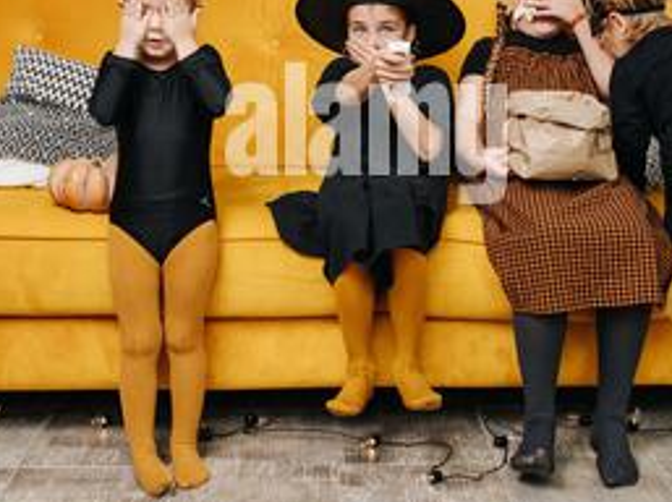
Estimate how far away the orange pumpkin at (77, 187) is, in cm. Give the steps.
Opposite edges: (47, 185), (114, 185)
Physical size ≈ 12.9 cm
Size in the image = 114 - 47 = 67 px
Focal length ≈ 1180 px
Depth = focal length × physical size / size in the image = 1180 × 12.9 / 67 = 227.2 cm
